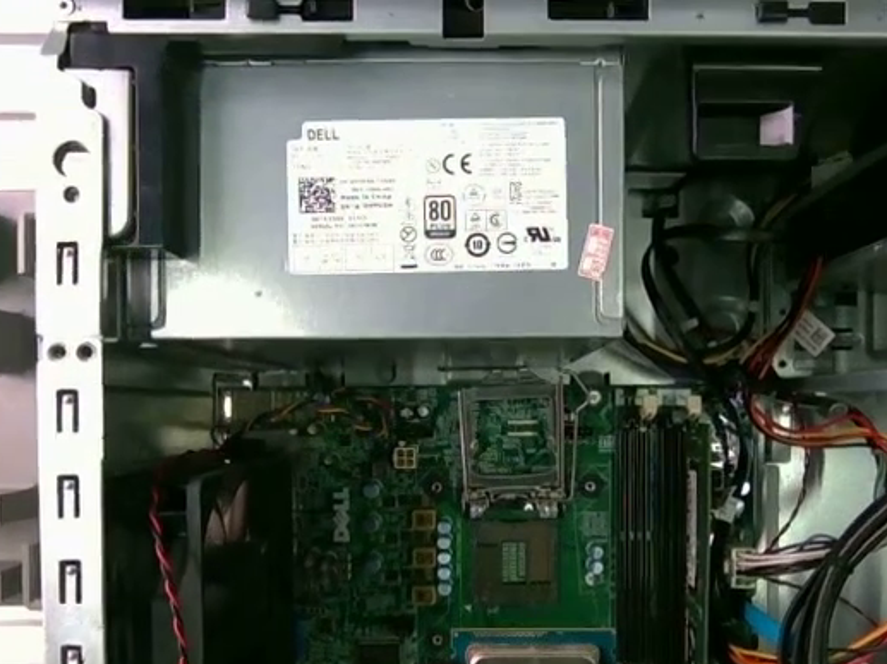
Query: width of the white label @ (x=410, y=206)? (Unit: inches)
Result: 1.7 in.
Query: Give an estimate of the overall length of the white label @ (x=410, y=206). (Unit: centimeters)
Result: 7.7 cm.
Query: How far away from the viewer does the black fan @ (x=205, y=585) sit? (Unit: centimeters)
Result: 19.1 cm.
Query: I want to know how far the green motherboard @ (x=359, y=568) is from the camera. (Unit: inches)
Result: 13.0 in.
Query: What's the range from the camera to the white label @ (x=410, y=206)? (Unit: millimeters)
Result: 188 mm.
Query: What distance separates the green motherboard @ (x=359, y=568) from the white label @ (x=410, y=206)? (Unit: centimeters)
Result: 19.9 cm.
